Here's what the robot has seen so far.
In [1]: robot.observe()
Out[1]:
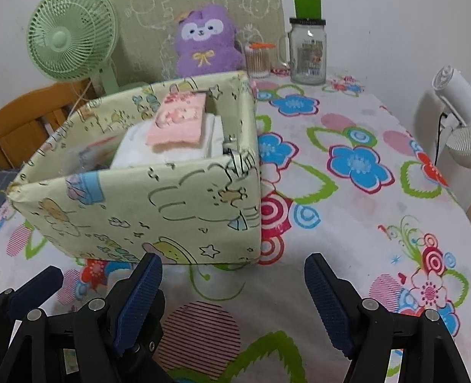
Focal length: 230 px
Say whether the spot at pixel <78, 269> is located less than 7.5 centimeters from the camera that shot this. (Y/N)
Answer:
N
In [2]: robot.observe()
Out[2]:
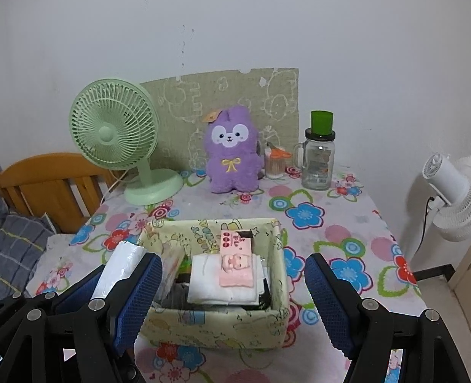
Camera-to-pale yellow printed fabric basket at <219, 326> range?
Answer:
21.0 centimeters
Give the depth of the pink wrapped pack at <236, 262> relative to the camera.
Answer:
27.3 centimeters
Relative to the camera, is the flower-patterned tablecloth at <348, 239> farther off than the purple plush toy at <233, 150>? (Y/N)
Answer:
N
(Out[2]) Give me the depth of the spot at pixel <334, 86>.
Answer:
55.0 centimeters
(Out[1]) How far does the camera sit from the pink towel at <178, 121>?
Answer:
16.6 centimeters
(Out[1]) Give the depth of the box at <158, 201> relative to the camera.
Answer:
12.0 centimeters
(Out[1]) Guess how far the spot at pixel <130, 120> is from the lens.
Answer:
24.0 centimeters
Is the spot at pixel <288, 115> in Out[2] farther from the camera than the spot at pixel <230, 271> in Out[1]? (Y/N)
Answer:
Y
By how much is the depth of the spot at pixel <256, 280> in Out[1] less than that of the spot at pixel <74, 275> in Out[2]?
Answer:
19.8 centimeters
